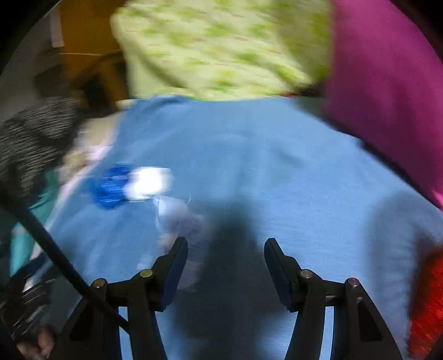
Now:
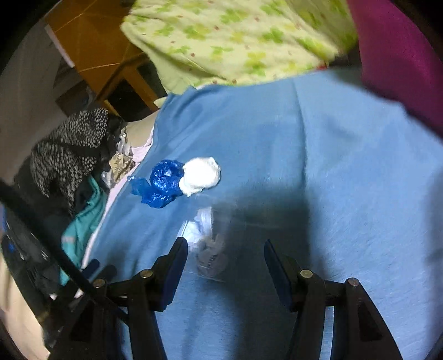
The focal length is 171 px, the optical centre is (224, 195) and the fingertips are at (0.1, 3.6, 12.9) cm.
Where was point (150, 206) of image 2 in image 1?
[100, 207]
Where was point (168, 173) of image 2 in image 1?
[120, 177]
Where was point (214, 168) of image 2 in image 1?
[164, 177]
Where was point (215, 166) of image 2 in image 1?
[165, 176]
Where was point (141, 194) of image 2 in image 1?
[93, 194]
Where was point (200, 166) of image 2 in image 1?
[149, 175]
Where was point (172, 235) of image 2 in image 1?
[119, 238]
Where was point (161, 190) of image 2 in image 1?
[112, 193]
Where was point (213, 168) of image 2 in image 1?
[162, 178]
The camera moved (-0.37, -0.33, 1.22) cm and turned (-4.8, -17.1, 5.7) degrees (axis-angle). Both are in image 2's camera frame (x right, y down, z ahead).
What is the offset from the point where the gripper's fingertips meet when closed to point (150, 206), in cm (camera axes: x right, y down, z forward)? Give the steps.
Match in image 1: (100, 207)
Lens distortion: too large to triangulate
Estimated depth ≈ 29.4 cm
Right of the camera ≈ -13.6 cm
Down from the camera ≈ 2.1 cm
From the fingertips = (right, down, depth) − fingertips = (-13.6, 2.1, 29.4) − (0.1, 3.6, 12.9) = (-13.7, -1.5, 16.5) cm
Between the fingers? no
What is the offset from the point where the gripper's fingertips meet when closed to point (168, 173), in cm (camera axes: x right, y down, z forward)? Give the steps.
Match in image 1: (120, 177)
Lens distortion: too large to triangulate
Estimated depth ≈ 26.4 cm
Right of the camera ≈ -8.9 cm
Down from the camera ≈ -3.5 cm
From the fingertips = (right, down, depth) − fingertips = (-8.9, -3.5, 26.4) − (0.1, 3.6, 12.9) = (-9.0, -7.1, 13.5) cm
Between the fingers? no
